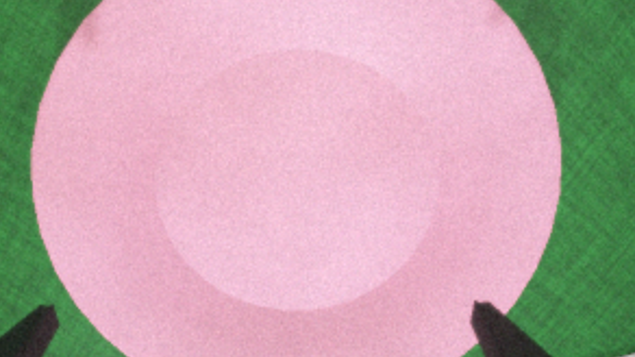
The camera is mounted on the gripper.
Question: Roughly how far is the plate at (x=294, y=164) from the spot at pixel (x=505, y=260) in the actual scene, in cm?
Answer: 7.5cm.

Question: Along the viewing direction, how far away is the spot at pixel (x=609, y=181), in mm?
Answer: 169mm.

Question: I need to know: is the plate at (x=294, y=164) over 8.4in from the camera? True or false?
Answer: False.

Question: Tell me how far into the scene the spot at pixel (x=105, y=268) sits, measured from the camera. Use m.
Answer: 0.153m.

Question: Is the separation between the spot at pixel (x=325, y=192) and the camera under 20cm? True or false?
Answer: True.

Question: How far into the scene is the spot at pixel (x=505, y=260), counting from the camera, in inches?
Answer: 6.2in.

